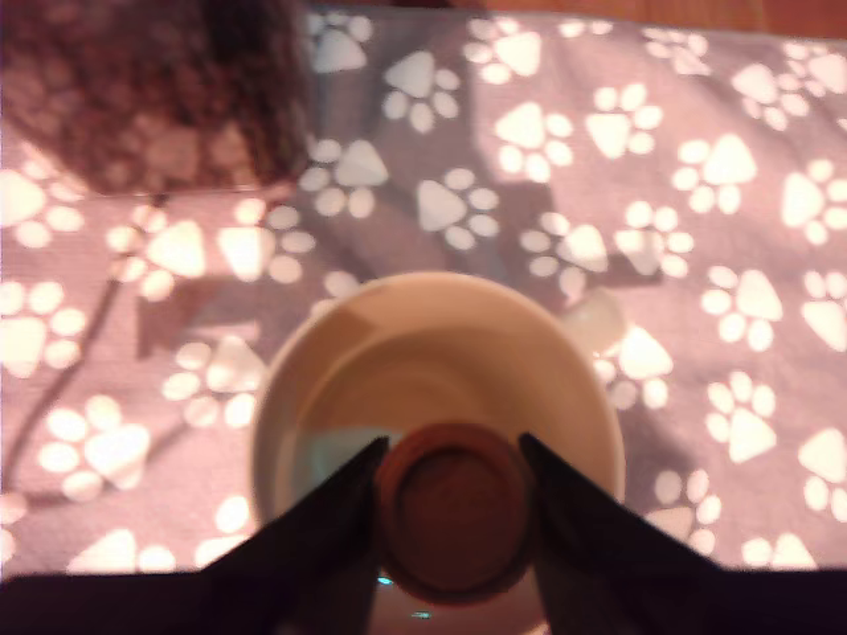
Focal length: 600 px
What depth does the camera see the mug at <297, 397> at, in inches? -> 6.1 inches
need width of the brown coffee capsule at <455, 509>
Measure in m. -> 0.026 meters
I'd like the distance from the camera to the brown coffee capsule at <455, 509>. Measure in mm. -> 99 millimeters
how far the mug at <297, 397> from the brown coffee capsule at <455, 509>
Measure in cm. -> 6.8 centimeters
